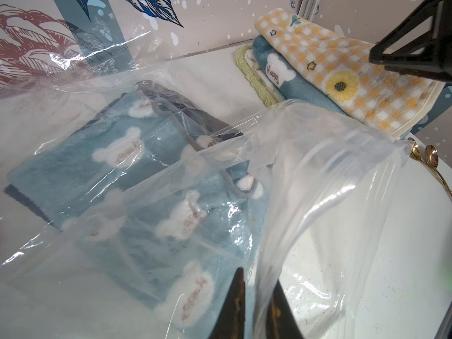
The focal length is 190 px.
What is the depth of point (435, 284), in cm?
32.3
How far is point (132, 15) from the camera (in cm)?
40.0
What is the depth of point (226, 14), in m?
0.52
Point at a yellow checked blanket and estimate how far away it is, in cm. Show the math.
Location: (358, 84)
Endpoints: (255, 22), (425, 114)
Apparent size = √((425 - 255)² + (114 - 22)²) = 193 px
Actual size ≈ 33.9 cm
Distance = focal length · actual size / apparent size = 190 · 33.9 / 193 = 33.4 cm
